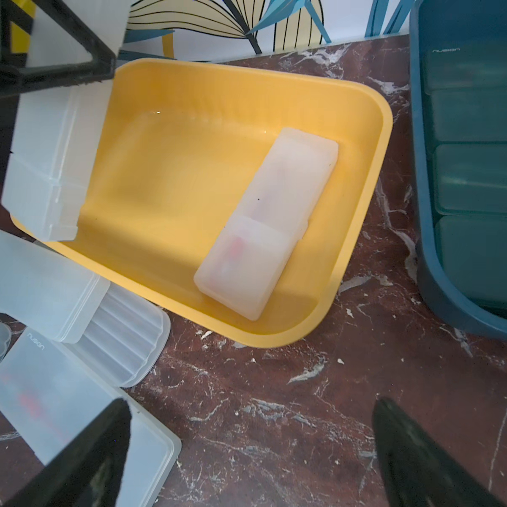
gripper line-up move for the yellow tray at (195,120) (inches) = left: 3.0, then up: 2.4
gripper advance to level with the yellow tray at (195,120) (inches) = 14.2
